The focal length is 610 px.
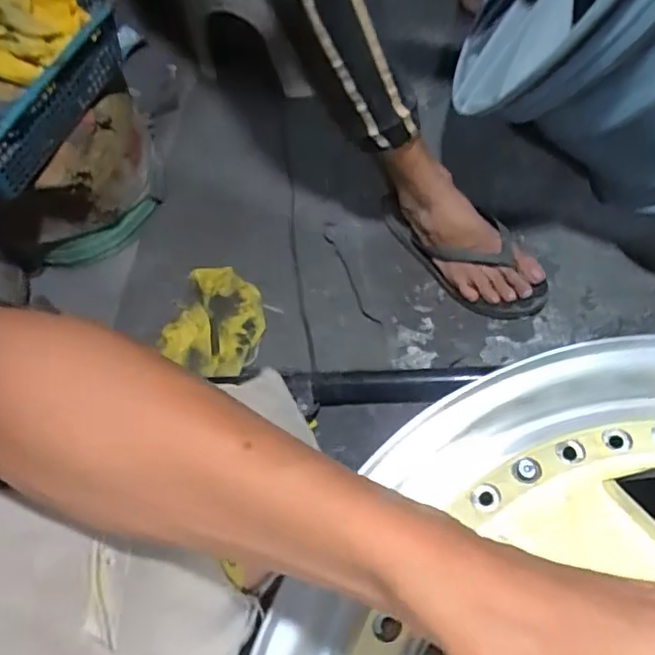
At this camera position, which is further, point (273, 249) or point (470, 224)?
point (273, 249)

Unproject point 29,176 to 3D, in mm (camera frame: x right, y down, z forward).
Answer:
(-345, -179, 735)

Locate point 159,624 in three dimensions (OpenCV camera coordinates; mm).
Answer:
(-76, 137, 298)

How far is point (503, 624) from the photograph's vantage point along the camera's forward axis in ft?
0.631

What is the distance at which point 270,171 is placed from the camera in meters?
0.934

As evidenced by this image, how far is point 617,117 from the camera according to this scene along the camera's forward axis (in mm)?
554

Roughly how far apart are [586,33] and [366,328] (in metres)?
0.436

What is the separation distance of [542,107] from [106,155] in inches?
22.80

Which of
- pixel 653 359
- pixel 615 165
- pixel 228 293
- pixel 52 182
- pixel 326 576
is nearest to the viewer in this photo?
pixel 326 576

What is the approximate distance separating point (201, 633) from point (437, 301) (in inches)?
21.79

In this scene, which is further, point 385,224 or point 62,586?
point 385,224

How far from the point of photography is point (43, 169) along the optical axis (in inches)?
29.19

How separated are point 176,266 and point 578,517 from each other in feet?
2.387

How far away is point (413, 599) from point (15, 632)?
0.203 meters

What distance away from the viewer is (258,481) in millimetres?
232

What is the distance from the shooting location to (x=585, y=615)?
19.2 centimetres

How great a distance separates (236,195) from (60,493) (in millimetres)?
749

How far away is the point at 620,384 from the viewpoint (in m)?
0.360

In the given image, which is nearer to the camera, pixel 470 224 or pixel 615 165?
pixel 615 165

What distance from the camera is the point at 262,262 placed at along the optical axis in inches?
34.36

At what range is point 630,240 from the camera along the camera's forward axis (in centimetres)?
73.8

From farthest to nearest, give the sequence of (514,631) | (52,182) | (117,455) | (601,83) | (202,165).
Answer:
1. (202,165)
2. (52,182)
3. (601,83)
4. (117,455)
5. (514,631)

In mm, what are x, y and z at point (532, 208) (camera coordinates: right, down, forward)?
(290, -169, 824)
